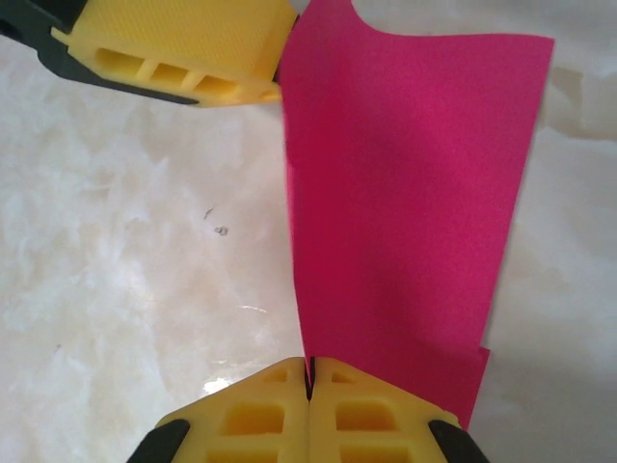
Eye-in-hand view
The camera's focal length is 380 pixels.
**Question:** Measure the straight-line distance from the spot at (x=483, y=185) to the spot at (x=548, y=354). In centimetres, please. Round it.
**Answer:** About 5 cm apart.

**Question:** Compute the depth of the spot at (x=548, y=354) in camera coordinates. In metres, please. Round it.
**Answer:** I'd estimate 0.10 m.

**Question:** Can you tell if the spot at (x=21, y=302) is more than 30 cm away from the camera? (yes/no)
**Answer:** No

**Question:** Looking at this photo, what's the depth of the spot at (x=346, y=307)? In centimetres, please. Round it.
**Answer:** I'd estimate 11 cm.

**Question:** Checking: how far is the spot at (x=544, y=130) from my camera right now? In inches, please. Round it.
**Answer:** The spot at (x=544, y=130) sits about 4 in away.

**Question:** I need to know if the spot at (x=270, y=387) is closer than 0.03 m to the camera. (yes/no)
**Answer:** No

